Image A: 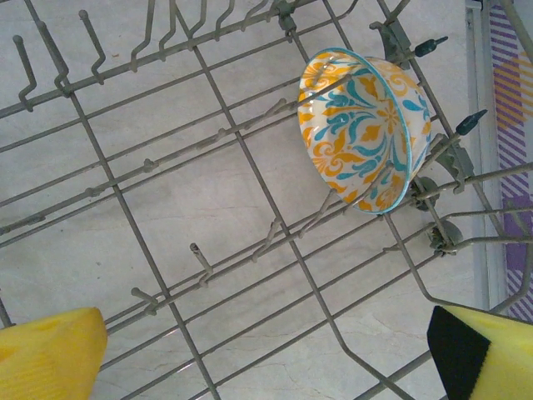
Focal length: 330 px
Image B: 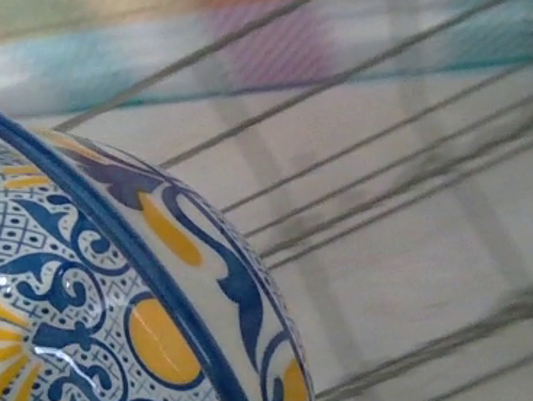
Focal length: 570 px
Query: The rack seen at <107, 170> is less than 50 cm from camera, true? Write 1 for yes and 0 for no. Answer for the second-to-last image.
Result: 1
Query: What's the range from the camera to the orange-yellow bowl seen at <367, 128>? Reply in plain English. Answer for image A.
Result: About 27.4 cm.
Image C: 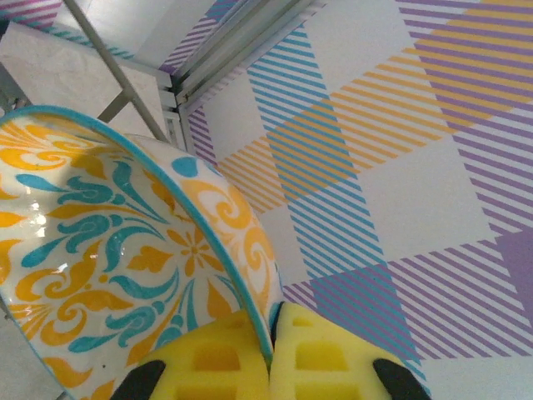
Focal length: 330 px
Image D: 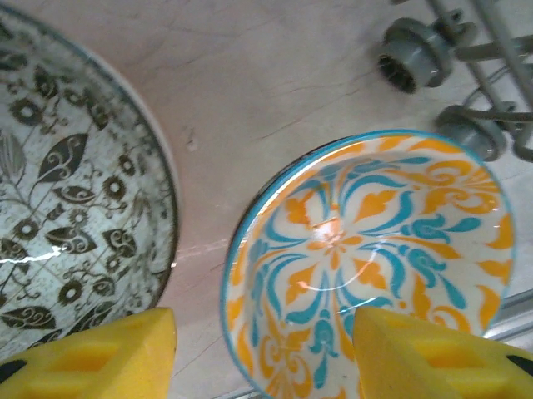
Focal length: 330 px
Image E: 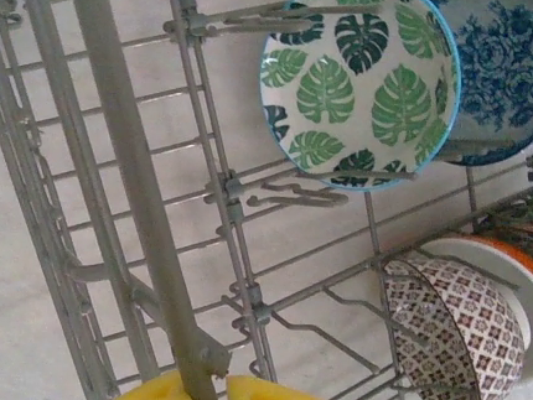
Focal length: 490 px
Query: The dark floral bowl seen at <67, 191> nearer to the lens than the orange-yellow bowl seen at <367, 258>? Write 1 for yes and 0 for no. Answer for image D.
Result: 1
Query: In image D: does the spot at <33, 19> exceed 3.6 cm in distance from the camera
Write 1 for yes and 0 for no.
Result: 1
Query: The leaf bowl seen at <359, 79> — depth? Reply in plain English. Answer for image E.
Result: About 32.3 cm from the camera.
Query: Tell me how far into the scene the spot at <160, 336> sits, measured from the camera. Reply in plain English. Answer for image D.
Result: It's roughly 8.0 cm from the lens.
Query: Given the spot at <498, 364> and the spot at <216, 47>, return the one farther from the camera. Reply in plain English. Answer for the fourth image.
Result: Probably the spot at <216, 47>.
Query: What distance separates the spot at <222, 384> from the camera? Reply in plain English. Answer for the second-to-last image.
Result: Approximately 20.7 cm.
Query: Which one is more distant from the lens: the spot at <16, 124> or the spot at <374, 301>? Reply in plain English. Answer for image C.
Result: The spot at <374, 301> is farther.
